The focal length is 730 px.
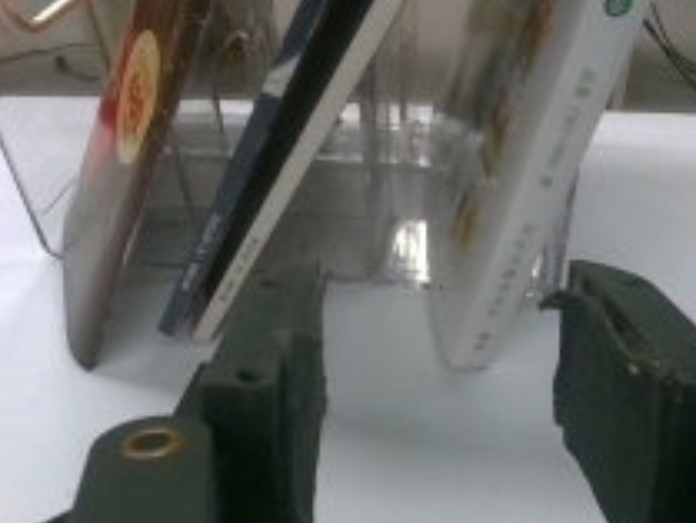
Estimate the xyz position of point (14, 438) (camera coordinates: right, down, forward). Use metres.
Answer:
(-0.123, 0.065, 0.270)

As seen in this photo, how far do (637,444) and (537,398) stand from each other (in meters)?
0.199

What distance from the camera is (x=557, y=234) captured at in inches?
11.88

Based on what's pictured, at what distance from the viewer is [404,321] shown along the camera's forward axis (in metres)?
0.304

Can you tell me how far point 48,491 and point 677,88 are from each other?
1.852 m

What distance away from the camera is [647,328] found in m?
0.080

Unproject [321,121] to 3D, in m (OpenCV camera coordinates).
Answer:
(-0.008, -0.042, 0.222)

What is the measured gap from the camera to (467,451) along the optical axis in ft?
0.826

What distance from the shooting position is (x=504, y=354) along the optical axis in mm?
285

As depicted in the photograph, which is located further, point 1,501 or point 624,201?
point 624,201

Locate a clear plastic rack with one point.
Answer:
(4,71)

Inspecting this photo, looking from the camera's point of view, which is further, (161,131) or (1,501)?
(1,501)

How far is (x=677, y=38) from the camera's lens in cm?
193.7

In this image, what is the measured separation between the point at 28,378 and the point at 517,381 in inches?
7.62

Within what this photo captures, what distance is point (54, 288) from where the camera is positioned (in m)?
0.337

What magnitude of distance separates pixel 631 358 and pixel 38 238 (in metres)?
0.327

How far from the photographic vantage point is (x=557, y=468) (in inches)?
9.59

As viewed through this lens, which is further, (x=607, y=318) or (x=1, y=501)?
(x=1, y=501)
